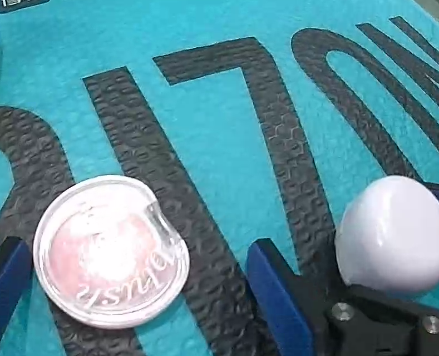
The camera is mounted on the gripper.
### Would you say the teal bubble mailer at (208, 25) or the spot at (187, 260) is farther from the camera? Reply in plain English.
The more distant is the teal bubble mailer at (208, 25).

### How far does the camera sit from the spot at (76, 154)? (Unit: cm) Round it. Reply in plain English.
It's roughly 13 centimetres from the lens.

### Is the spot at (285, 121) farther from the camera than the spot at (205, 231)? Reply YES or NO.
YES

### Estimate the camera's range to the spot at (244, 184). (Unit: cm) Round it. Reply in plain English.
Approximately 14 centimetres.

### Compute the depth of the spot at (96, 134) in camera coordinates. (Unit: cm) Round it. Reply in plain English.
That's 14 centimetres.

